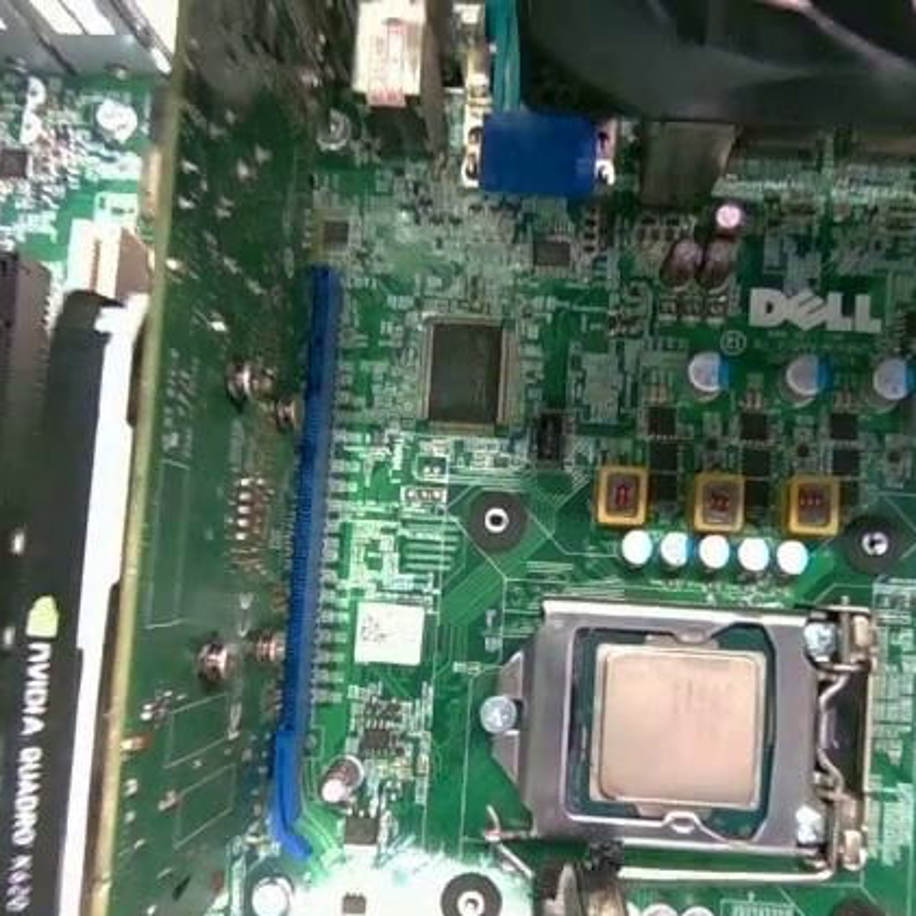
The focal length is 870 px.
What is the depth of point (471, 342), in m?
0.174
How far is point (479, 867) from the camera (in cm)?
16.8
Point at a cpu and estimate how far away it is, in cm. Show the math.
Pixel: (677, 725)
Opposite edges: (594, 722), (761, 730)
Size in pixels = √((761 − 594)² + (730 − 722)²) = 167 px
Physical size ≈ 3.2 cm
Depth = focal length × physical size / size in pixels = 870 × 3.2 / 167 = 16.7 cm
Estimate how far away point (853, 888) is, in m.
0.166
